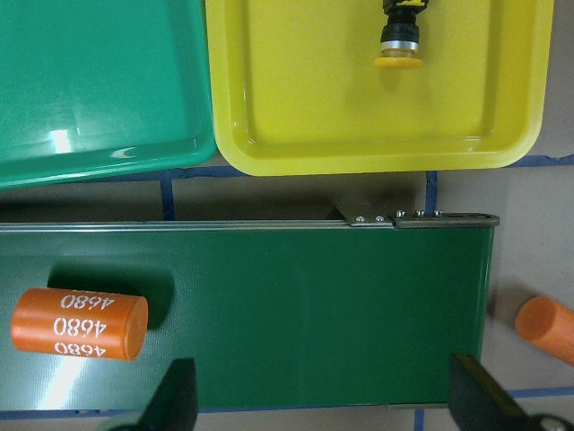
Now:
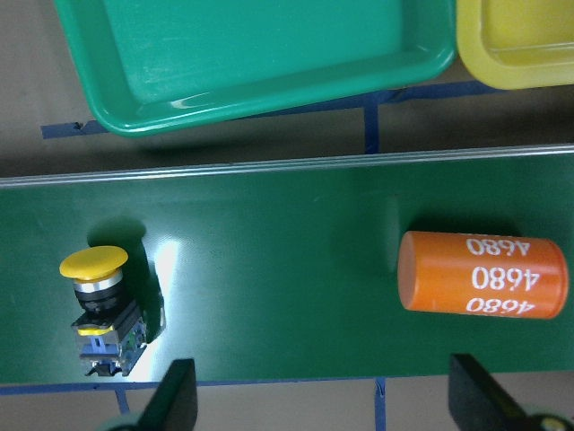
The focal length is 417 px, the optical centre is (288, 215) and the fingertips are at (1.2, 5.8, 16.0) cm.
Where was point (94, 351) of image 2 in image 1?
out of view
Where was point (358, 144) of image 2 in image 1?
[152, 209]
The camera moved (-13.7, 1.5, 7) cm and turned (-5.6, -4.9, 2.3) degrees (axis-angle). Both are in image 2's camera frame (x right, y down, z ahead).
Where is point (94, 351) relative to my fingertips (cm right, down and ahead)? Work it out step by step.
Match in image 1: out of view, so can't triangulate
Depth ≈ 25.8 cm
Right of the camera = (x - centre x) × depth / focal length = (94 - 288) × 25.8 / 417 = -12.0 cm
Down from the camera = (y - centre y) × depth / focal length = (351 - 215) × 25.8 / 417 = 8.4 cm
Offset = (right, down, depth) - fingertips = (-12.0, 8.4, 25.8) - (1.2, 5.8, 16.0) = (-13.2, 2.6, 9.8) cm
Is that point where the fingertips would close? no
